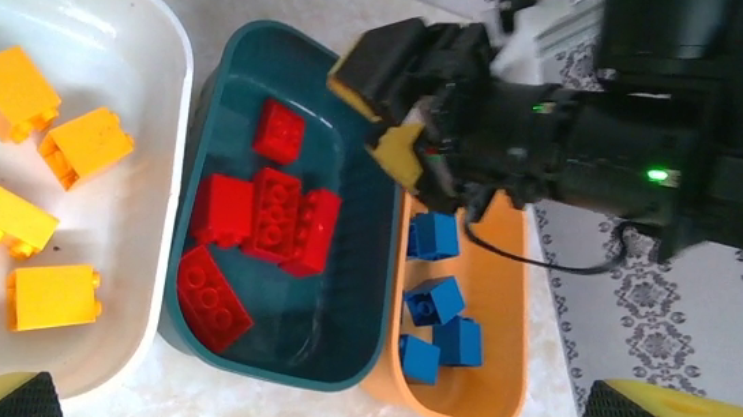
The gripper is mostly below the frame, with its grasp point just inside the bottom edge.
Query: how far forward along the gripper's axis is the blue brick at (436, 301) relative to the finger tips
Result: about 31.1 centimeters
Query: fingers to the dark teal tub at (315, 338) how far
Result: about 32.6 centimeters
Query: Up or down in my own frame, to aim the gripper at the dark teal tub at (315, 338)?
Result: down
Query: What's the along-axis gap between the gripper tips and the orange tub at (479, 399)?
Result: about 28.1 centimeters
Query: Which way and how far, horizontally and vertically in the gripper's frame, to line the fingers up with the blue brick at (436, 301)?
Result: right: 10.0 centimeters, then down: 20.4 centimeters
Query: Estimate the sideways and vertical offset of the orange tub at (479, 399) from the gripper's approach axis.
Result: right: 14.0 centimeters, then down: 28.7 centimeters
